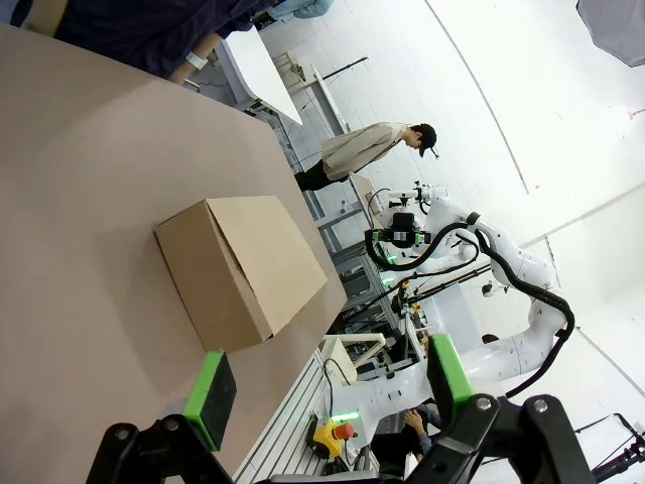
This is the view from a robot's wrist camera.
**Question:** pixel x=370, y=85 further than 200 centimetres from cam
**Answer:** Yes.

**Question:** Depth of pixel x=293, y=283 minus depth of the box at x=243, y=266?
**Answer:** 11.3 centimetres.

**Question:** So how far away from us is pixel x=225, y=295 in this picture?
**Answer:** 41.3 centimetres.

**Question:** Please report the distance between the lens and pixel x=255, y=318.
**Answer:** 41.2 centimetres.

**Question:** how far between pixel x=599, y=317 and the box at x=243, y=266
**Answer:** 453.9 centimetres.

